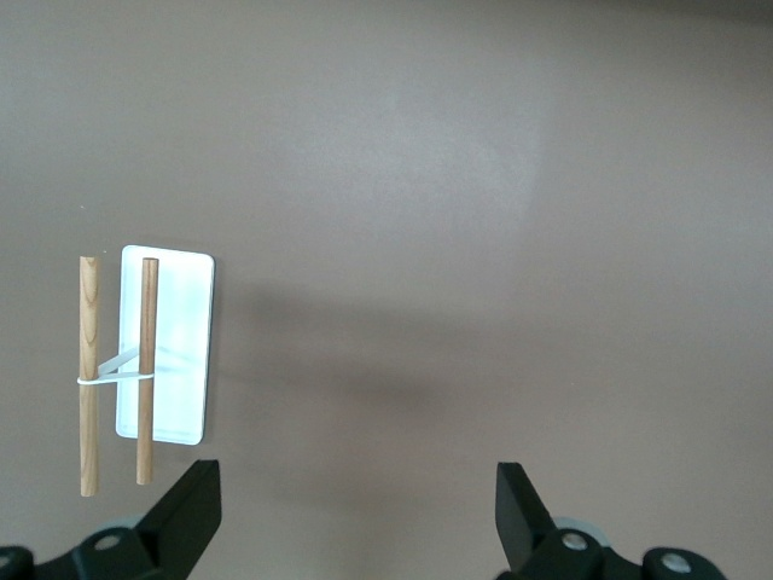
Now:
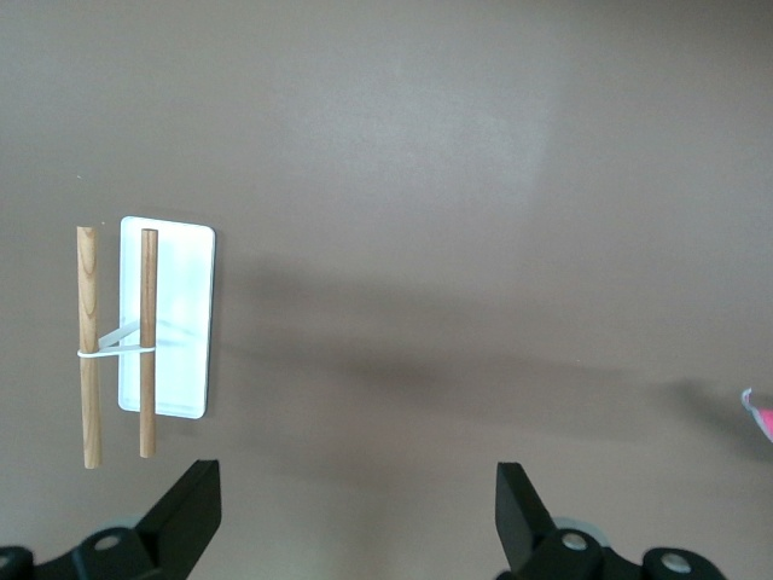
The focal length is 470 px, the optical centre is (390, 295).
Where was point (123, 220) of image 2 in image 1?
[125, 249]
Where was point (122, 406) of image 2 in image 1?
[120, 433]
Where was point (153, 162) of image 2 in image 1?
[155, 193]
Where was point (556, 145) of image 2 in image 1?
[545, 174]
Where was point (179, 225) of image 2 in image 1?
[179, 253]
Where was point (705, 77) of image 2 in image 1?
[687, 110]
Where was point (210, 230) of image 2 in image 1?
[210, 258]
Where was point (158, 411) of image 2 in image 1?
[156, 437]
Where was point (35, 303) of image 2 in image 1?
[36, 331]
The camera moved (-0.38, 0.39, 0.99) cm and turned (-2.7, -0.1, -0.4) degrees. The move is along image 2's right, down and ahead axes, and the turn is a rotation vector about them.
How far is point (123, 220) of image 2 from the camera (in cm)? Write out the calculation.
Same point in image 1: (125, 249)
Lens distortion: small
Corrected for the turn = (125, 249) rotated by (2.7, 0.1, 0.4) degrees = (125, 225)
Disparity in y = 225 - 220 = 5 px, too small to triangulate
Depth by eye ≈ 53.0 cm
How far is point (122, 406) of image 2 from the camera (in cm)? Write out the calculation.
Same point in image 1: (120, 433)
Lens distortion: small
Corrected for the turn = (120, 433) rotated by (2.7, 0.1, 0.4) degrees = (124, 407)
Disparity in x = 124 - 122 = 2 px, too small to triangulate
Depth by eye ≈ 56.8 cm
